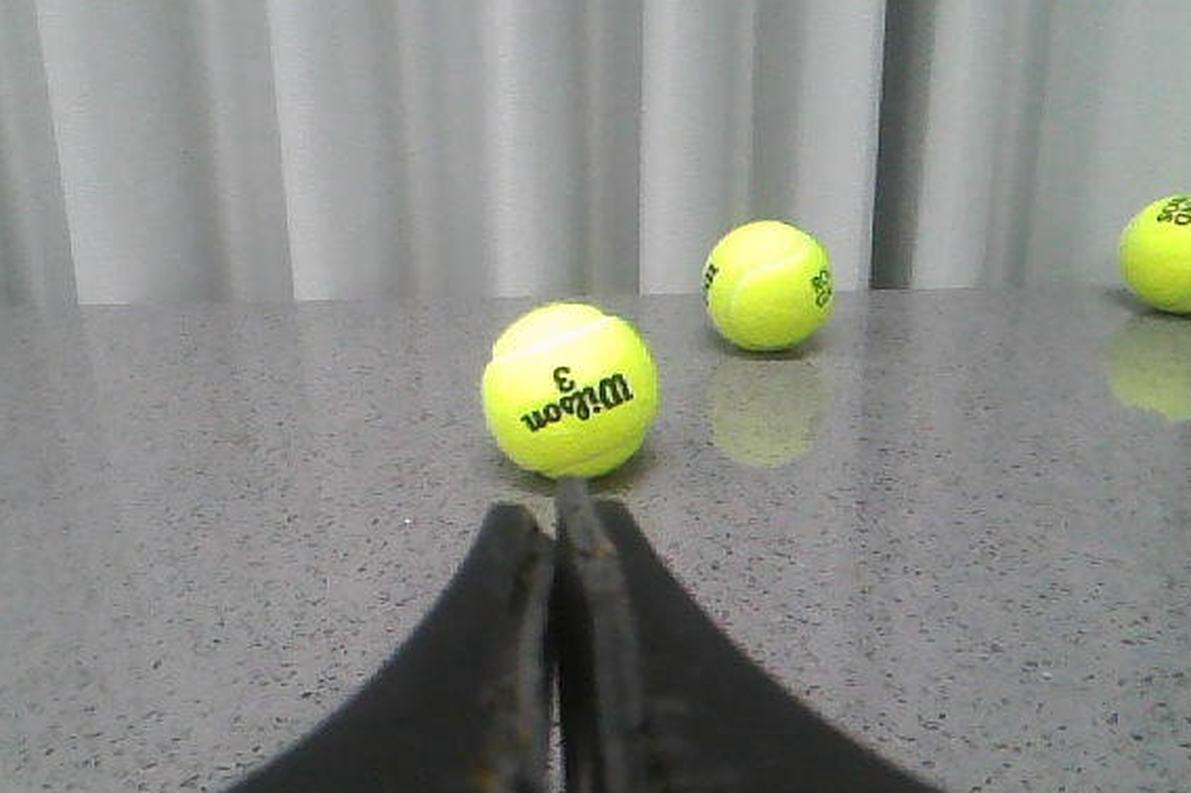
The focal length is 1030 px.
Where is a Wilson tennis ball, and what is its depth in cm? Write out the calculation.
Position in the image: (1171, 240)
Endpoints: (1170, 198), (1170, 311)
Size in the image = 311 - 198 = 113 px
Physical size ≈ 6.3 cm
Distance = focal length · physical size / size in the image = 1030 · 6.3 / 113 = 57.4 cm
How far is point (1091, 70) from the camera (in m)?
0.647
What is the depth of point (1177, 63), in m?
0.626
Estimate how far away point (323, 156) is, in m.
0.662
